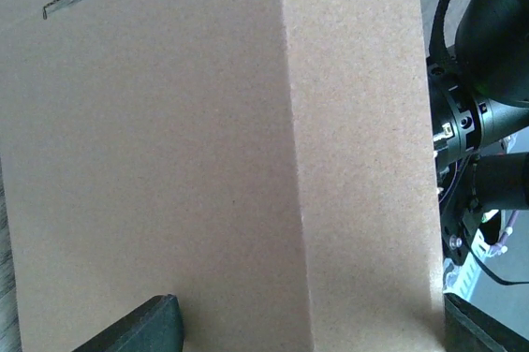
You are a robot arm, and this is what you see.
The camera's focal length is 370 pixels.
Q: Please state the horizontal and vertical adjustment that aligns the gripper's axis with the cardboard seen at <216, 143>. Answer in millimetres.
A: Move 21mm left and 44mm up.
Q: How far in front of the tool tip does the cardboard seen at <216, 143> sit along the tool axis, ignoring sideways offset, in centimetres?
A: 1.0cm more.
